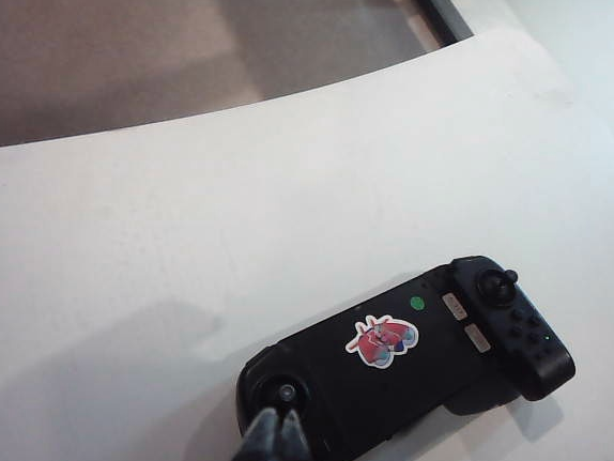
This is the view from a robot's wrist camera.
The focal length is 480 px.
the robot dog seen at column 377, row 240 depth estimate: not in frame
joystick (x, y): column 287, row 392
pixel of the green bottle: not in this picture
